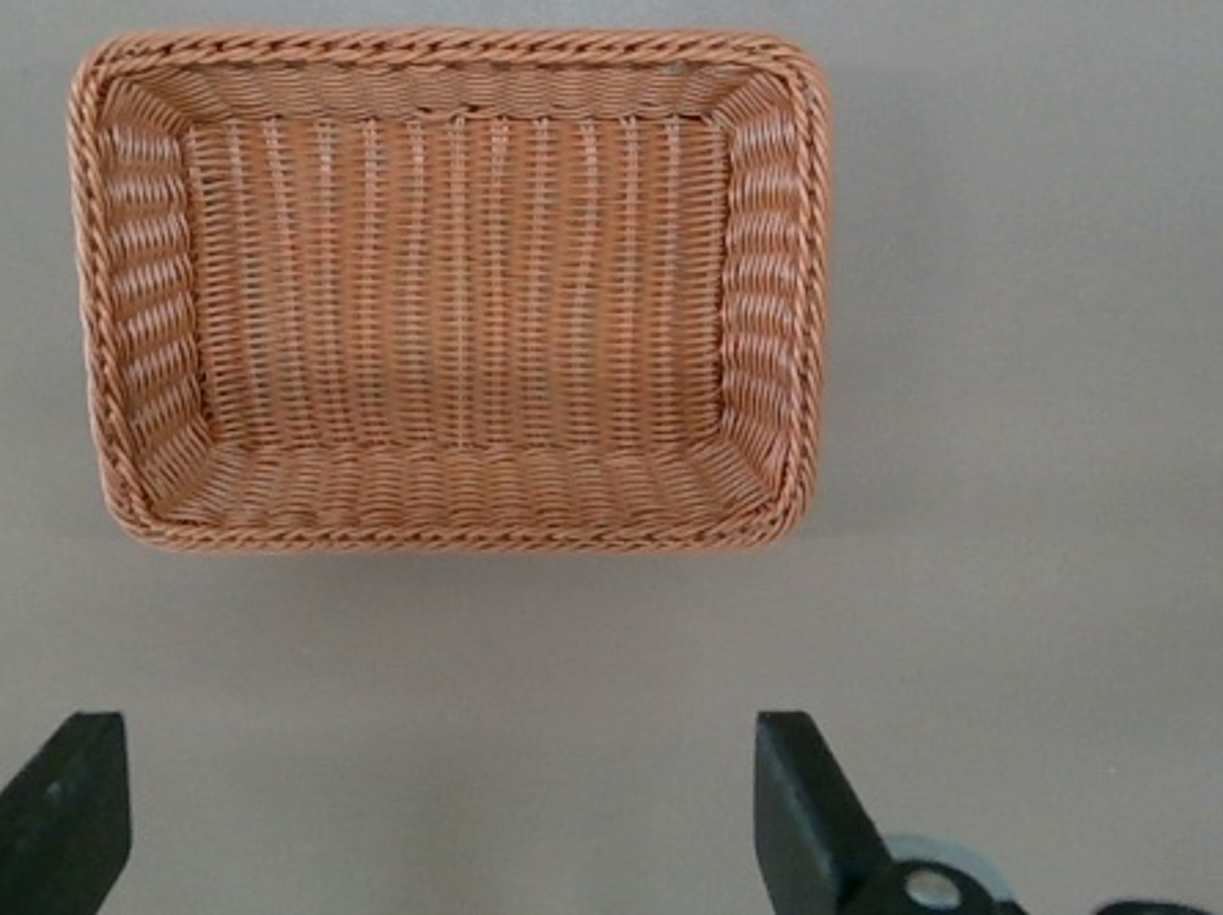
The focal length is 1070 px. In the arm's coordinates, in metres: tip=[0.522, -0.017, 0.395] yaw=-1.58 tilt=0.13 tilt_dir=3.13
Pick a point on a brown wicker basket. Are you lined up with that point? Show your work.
Brown wicker basket: at (432, 287)
Spot straight below the gripper: (490, 291)
Gap right in the picture: about -0.029 m
Gap up in the picture: about 0.003 m
Picture right, in the arm's axes = (cos(yaw), sin(yaw)) = (cos(-1.58), sin(-1.58)) = (-0.009, -1.000)
Picture up, in the arm's axes = (-sin(yaw), cos(yaw)) = (1.000, -0.009)
Move = gap right * picture right + gap up * picture up = -0.029 * (-0.009, -1.000) + 0.003 * (1.000, -0.009) = (0.003, 0.029) m
Target = tip + move = (0.522, -0.017) + (0.003, 0.029) = (0.525, 0.012) m
Length of the move = sqrt(0.003^2 + 0.029^2) = 0.029 m
Lined up (within 0.02 m)? 0.029 >= 0.02, so no
